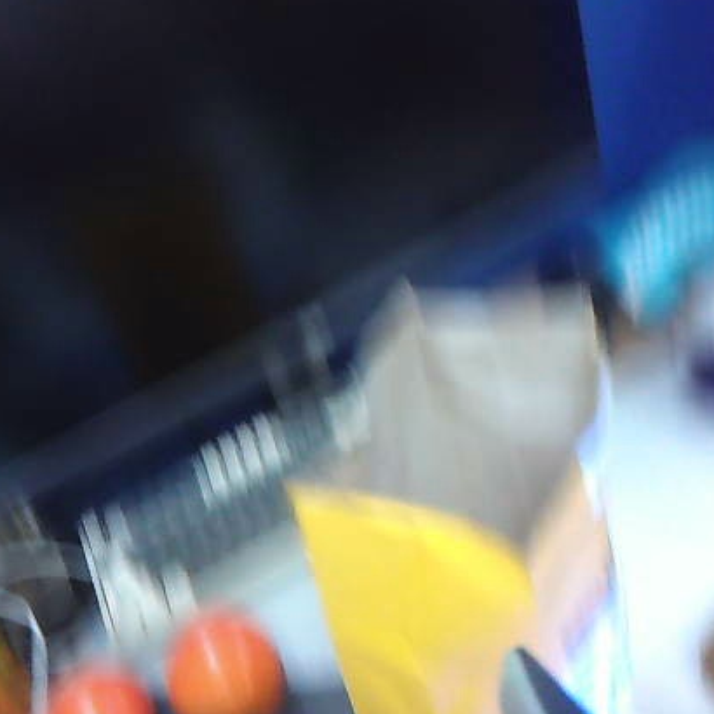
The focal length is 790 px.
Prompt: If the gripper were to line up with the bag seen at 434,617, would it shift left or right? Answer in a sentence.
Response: To center on the bag seen at 434,617, the arm must translate right.

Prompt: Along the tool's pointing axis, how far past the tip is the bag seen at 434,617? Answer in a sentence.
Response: The axial distance from the jaws to the bag seen at 434,617 is 15.3 centimeters.

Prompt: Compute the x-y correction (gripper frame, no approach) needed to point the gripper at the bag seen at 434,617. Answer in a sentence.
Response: To center the bag seen at 434,617 on the tool axis, the gripper moves 7.0 centimeters right and 16.3 centimeters down.

